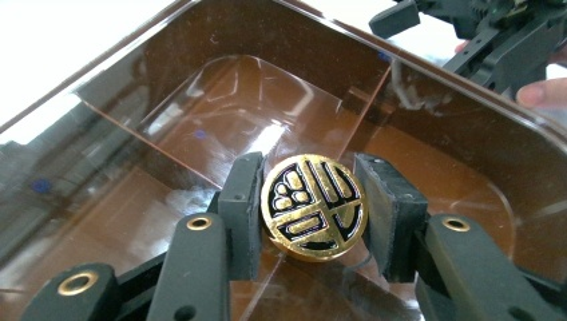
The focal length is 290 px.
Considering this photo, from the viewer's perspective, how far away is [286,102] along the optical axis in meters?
0.213

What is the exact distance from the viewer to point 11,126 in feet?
0.404

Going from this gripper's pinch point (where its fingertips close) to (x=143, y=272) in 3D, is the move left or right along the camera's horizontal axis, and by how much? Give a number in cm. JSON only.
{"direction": "left", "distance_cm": 4.2}

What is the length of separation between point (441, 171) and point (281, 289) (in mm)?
134

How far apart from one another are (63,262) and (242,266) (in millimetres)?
127

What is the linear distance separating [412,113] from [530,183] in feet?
0.260

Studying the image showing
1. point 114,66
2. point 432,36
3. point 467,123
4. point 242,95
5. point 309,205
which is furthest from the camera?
point 432,36

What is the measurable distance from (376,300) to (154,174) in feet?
0.474

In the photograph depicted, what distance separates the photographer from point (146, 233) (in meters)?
0.161

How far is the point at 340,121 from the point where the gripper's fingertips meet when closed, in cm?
10.9

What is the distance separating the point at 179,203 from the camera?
0.171m

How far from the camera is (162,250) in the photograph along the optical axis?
0.158 metres

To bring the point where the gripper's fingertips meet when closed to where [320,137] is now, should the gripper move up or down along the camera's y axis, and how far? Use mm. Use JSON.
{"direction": "up", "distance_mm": 24}

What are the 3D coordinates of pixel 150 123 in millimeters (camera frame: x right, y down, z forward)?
(-88, -25, 191)

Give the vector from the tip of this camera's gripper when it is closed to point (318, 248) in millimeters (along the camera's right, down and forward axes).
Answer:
(1, 18, -29)

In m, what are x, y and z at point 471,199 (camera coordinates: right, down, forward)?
(0.125, 0.026, 0.193)

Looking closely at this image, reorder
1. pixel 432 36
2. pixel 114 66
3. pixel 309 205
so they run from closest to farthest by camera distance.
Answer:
pixel 309 205
pixel 114 66
pixel 432 36

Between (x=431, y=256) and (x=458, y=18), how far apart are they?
223 mm

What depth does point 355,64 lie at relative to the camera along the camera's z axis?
0.617 feet

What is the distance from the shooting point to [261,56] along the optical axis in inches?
8.88

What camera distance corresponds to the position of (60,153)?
0.148m

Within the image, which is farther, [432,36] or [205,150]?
[432,36]

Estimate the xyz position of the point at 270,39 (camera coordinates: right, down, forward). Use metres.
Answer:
(-0.009, -0.087, 0.208)

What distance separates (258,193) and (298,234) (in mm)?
18

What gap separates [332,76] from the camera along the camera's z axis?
20.6 cm

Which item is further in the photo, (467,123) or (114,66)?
(467,123)

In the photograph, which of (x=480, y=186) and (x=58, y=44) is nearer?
(x=480, y=186)
